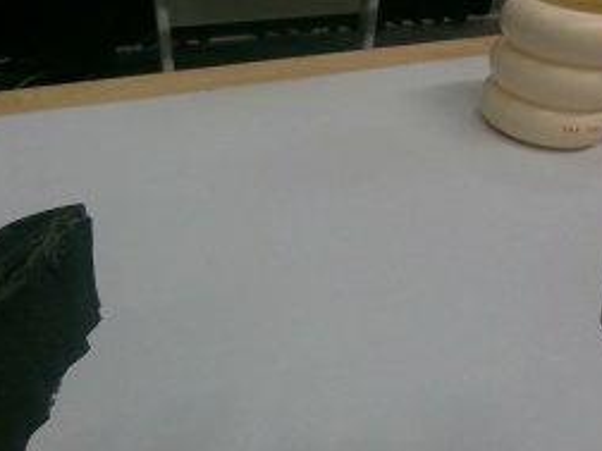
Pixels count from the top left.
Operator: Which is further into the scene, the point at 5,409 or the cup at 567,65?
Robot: the cup at 567,65
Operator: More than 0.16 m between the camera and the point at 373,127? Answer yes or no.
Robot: yes
